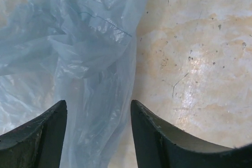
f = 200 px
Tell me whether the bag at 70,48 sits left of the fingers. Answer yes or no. yes
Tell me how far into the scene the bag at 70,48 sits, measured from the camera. 21.9 cm
